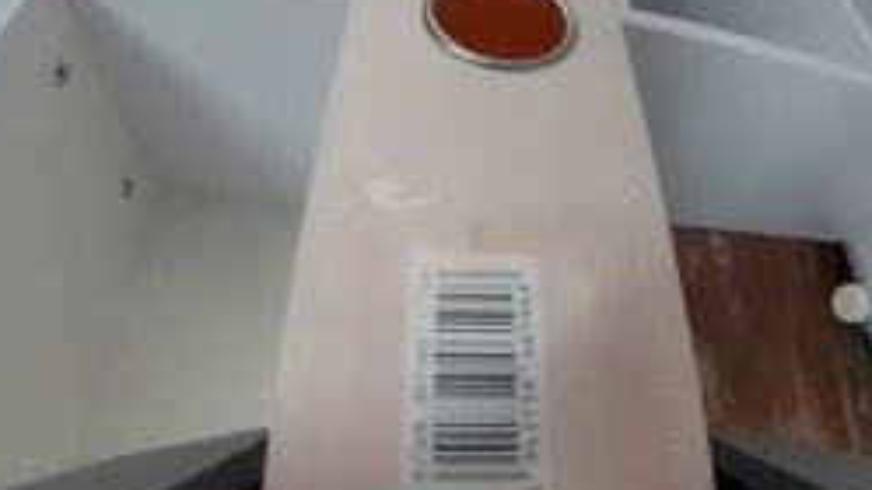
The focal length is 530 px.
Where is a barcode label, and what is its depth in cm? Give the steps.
Location: (471, 309)
Endpoints: (407, 390), (541, 390)
Size in the image = 541 − 407 = 134 px
True size ≈ 2.3 cm
Distance from the camera = focal length × true size ÷ size in the image = 530 × 2.3 ÷ 134 = 9.1 cm
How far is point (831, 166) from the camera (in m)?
0.425
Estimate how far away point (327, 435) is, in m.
0.084
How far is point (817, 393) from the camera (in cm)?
46.5
